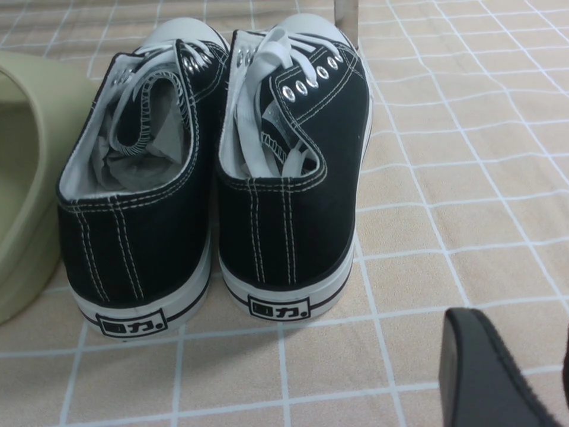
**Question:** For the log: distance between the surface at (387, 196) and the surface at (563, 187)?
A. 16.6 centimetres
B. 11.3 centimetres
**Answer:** B

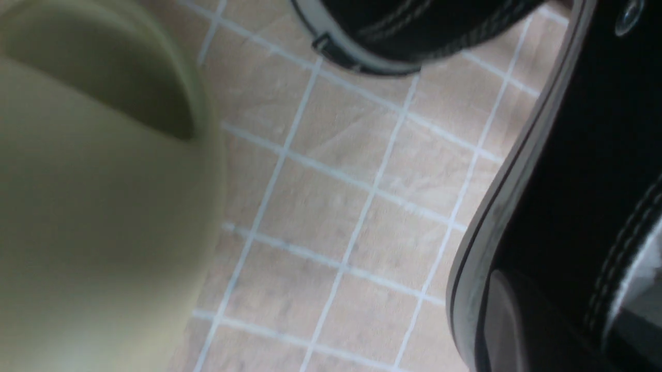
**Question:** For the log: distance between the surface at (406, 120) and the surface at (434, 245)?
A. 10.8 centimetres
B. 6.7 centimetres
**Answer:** B

